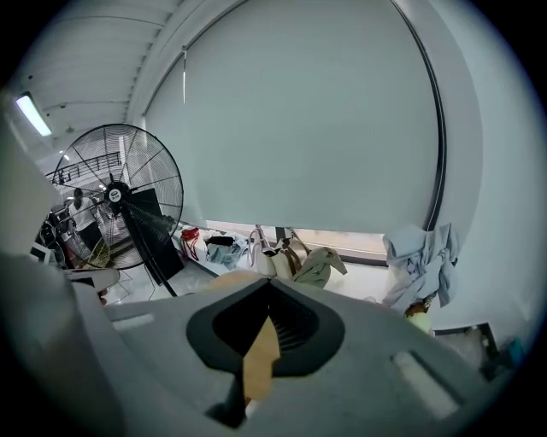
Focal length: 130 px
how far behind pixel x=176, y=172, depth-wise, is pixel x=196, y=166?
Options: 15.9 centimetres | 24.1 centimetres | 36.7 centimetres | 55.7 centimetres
36.7 centimetres
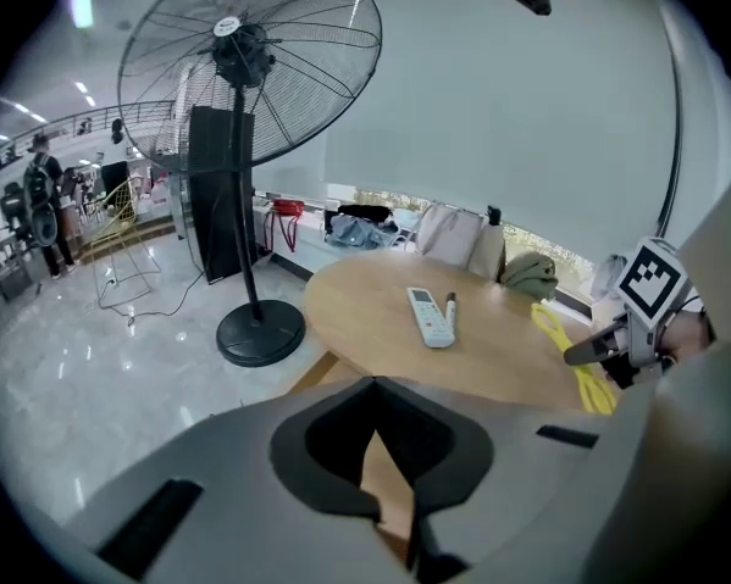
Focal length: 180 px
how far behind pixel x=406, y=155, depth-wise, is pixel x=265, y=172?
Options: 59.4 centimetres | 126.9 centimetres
59.4 centimetres
